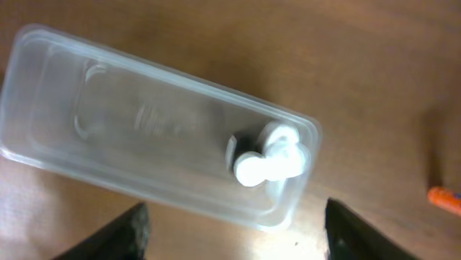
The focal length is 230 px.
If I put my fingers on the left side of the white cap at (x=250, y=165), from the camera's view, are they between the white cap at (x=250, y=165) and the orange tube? No
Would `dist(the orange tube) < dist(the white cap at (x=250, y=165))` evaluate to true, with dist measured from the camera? No
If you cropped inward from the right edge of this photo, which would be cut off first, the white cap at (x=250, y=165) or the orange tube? The orange tube
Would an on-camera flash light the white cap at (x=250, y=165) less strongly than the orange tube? No
